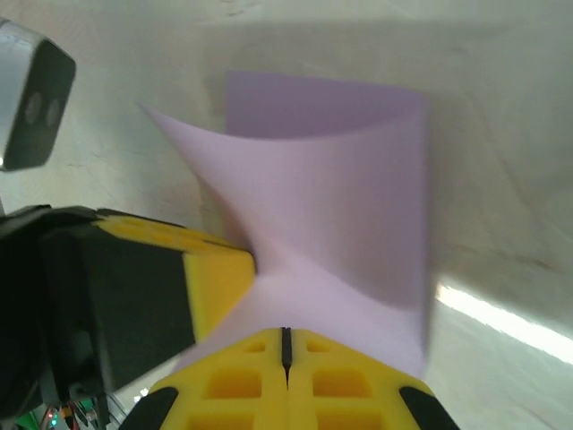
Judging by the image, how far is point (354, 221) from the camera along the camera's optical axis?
0.120 m

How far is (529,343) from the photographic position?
95 millimetres

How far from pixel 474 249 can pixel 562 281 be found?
2.1 centimetres

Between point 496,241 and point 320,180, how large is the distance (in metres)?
0.057

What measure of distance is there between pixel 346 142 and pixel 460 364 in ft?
0.257

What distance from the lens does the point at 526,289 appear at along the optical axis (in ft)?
0.301

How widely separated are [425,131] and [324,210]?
4.4 cm

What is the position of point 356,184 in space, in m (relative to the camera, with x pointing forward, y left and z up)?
(0.115, -0.024, 0.011)

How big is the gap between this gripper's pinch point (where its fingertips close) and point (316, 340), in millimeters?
14

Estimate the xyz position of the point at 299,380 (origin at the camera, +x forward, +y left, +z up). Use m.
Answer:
(0.066, -0.003, -0.031)

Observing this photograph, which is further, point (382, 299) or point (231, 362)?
point (382, 299)

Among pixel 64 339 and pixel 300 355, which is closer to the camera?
pixel 300 355

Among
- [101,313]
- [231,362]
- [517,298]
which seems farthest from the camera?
[101,313]

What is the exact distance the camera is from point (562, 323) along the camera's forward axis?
0.291ft

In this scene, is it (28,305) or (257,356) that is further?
(28,305)

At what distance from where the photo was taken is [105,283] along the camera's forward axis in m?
0.116

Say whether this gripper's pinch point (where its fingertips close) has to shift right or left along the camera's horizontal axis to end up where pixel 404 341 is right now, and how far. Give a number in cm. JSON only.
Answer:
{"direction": "right", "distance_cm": 4.0}

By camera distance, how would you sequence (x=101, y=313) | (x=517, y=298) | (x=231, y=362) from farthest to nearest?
(x=101, y=313) → (x=517, y=298) → (x=231, y=362)

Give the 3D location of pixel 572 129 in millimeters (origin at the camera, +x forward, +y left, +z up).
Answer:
(78, -65, 19)

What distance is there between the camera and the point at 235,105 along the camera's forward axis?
0.459ft

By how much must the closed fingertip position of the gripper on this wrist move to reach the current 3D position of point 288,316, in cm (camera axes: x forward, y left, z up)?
(6.0, -0.1, -0.9)

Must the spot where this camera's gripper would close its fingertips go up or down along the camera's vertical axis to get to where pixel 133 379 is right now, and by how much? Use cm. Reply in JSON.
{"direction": "down", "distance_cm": 2.4}

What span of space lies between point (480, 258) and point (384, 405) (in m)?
0.058

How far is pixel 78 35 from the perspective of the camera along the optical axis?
7.97 inches

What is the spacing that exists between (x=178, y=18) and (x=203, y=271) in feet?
0.348

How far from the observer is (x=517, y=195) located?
0.288ft

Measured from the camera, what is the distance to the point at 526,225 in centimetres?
8.8
